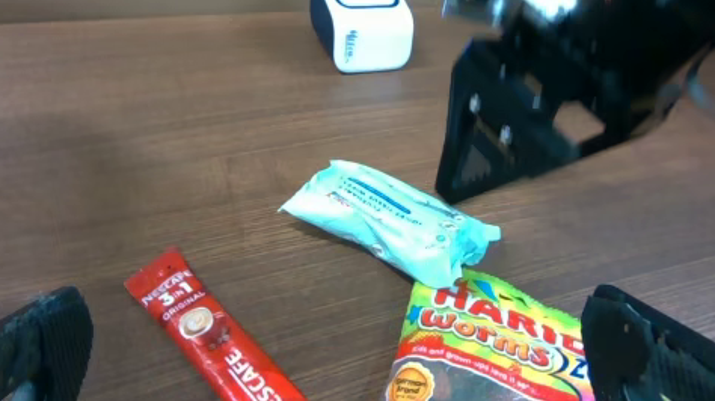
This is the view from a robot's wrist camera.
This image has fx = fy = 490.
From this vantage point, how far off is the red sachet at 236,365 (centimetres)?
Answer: 24.2 centimetres
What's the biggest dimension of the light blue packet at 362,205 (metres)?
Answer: 0.122 metres
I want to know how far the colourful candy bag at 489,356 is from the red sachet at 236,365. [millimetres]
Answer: 125 millimetres
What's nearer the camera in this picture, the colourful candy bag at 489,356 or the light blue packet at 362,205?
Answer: the colourful candy bag
